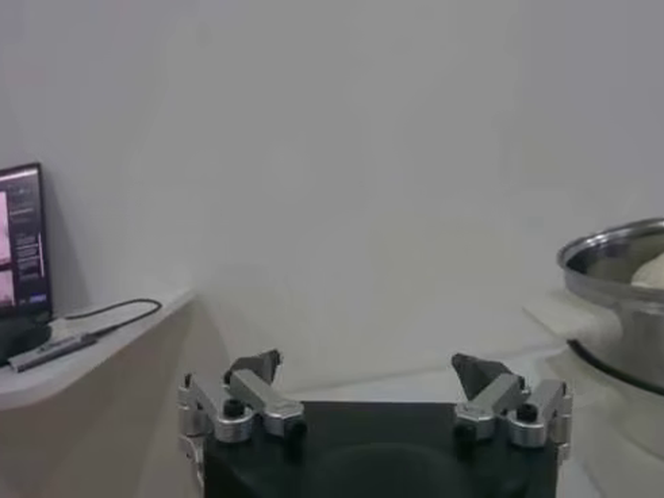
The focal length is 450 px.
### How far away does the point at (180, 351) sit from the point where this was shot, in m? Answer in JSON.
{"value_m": 0.757}

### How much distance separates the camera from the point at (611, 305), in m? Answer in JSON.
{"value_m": 0.305}

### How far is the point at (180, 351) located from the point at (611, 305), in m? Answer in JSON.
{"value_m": 0.652}

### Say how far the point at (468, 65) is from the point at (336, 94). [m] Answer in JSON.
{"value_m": 0.199}

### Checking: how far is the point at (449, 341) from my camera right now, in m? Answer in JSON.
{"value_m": 0.688}

